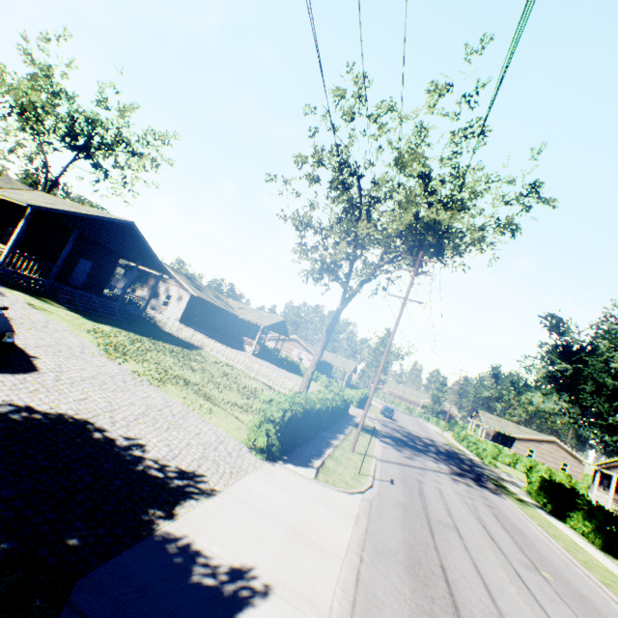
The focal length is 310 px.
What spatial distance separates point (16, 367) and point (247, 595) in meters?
8.75

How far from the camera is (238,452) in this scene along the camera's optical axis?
10.4 m

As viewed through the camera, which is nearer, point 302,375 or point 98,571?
point 98,571

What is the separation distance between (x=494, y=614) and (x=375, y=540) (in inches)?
113

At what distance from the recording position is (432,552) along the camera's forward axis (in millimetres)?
8883

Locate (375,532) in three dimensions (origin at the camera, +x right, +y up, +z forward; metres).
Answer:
(1.86, -6.29, 8.70)

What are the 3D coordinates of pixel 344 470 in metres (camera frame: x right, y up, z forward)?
(1.46, -6.71, 12.81)

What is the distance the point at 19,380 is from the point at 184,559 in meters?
6.72

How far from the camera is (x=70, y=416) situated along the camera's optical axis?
7695 mm

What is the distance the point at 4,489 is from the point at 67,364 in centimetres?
667

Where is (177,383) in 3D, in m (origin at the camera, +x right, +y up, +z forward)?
(-6.04, -3.43, 14.16)

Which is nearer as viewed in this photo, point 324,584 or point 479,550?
point 324,584

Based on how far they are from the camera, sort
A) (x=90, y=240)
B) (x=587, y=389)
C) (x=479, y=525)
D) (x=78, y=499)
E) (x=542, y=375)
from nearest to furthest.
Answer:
(x=78, y=499) → (x=479, y=525) → (x=587, y=389) → (x=542, y=375) → (x=90, y=240)

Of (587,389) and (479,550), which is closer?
(479,550)

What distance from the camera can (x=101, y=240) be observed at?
20.2 metres

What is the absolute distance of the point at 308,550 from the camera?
6629 millimetres

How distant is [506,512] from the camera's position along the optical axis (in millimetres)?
17266

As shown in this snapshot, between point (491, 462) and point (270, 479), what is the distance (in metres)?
38.3

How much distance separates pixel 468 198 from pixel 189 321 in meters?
30.1

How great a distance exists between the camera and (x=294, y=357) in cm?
5691

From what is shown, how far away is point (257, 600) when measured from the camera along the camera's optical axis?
4.84 m

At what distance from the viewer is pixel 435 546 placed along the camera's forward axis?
30.8 feet

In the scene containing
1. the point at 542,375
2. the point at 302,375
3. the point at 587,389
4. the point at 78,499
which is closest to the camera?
the point at 78,499
